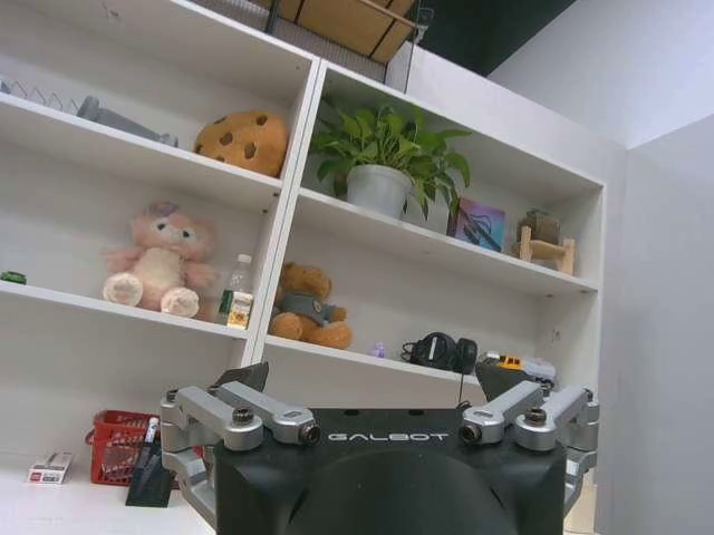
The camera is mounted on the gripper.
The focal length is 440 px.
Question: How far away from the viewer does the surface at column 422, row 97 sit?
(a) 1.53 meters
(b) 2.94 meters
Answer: a

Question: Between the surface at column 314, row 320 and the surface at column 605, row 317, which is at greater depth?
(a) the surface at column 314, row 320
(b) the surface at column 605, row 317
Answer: b

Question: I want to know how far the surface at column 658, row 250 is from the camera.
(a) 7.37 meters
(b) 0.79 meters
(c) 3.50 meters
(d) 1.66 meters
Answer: d

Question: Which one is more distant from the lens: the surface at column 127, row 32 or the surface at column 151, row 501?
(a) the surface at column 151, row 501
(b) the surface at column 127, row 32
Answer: b

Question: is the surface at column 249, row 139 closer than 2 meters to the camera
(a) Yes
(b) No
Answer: a

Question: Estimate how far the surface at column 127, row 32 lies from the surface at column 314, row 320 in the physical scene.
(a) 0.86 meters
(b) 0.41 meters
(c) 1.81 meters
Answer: a

